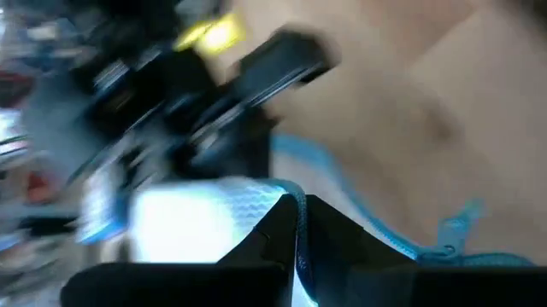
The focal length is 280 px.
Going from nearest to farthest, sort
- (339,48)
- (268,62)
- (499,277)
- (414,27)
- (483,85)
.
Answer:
(499,277)
(268,62)
(483,85)
(414,27)
(339,48)

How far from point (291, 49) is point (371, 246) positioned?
0.281ft

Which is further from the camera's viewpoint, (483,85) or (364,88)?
(364,88)

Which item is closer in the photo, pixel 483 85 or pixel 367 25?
pixel 483 85

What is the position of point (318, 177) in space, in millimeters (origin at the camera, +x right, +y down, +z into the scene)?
(32, 17, 207)

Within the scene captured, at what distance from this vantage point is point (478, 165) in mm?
138

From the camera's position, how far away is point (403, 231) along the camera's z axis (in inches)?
6.20

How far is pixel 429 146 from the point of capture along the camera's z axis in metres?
0.156

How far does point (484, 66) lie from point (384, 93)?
5.4cm

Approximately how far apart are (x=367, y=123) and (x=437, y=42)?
0.202ft

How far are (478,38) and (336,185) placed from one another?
11.8cm

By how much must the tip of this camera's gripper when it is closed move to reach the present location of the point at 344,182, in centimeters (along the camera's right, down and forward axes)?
(3.8, -0.1, 8.2)

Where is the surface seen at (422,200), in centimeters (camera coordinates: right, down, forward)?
(8.2, 2.5, 15.3)

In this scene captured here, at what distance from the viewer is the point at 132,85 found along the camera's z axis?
0.136 m

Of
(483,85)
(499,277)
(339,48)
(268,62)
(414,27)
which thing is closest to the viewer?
(499,277)

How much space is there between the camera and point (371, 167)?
0.179 m

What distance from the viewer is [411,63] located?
17.2 cm

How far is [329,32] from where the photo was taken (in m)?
0.227

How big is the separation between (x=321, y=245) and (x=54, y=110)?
11.7 cm

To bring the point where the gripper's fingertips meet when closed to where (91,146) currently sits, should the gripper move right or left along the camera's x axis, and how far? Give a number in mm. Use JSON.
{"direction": "left", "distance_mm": 88}

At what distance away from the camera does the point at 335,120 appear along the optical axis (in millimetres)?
206

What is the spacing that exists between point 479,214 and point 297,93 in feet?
0.520

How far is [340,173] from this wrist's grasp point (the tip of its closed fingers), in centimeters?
9.2

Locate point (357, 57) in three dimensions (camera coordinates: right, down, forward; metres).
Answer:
(0.060, -0.072, 0.202)

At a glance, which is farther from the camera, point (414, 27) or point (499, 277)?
point (414, 27)

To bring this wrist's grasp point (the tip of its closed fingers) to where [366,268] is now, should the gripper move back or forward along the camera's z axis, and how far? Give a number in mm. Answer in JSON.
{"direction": "back", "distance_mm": 56}

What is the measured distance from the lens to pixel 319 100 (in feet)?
0.725
